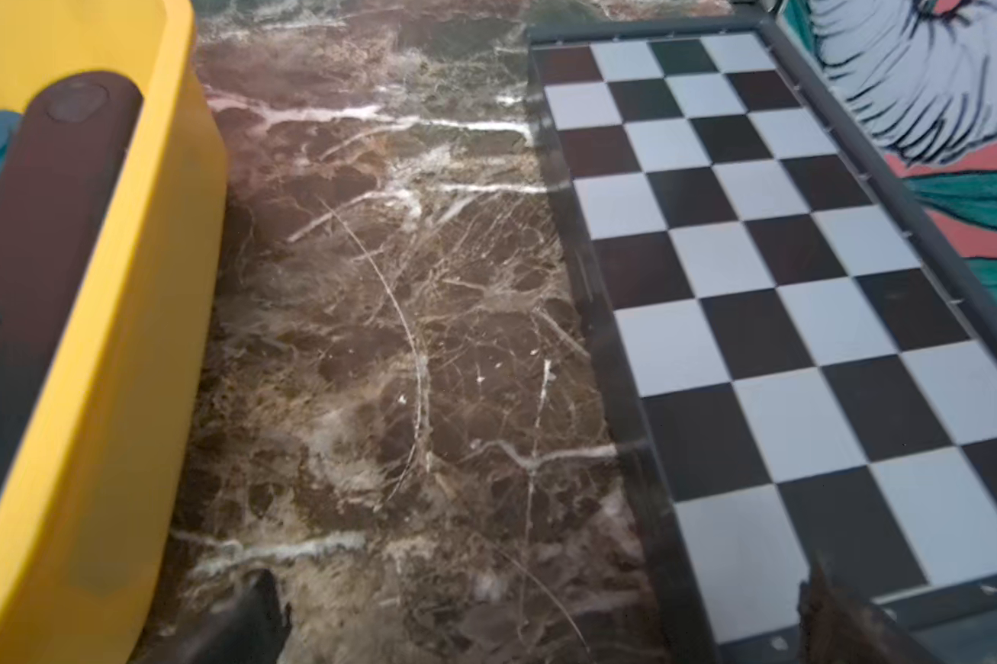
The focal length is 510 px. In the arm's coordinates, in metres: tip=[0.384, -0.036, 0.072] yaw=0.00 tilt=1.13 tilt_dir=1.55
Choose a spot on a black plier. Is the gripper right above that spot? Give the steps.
Black plier: pixel (17, 274)
Going straight down, the gripper lands at: (526, 640)
Gap right in the image ≈ -0.127 m
Gap up in the image ≈ 0.060 m
Image right, in the arm's axes = (cos(yaw), sin(yaw)) = (cos(0.00), sin(0.00)) = (1.000, 0.000)
Image up, in the arm's axes = (-sin(yaw), cos(yaw)) = (0.000, 1.000)
Move = gap right × image right + gap up × image up = -0.127 × (1.000, 0.000) + 0.060 × (0.000, 1.000) = (-0.127, 0.060) m
New position = tip + move = (0.384, -0.036) + (-0.127, 0.060) = (0.257, 0.024) m
Distance to move = √((-0.127)² + 0.060²) = 0.140 m
Lined up (within 0.02 m)? 0.140 ≥ 0.02, so no
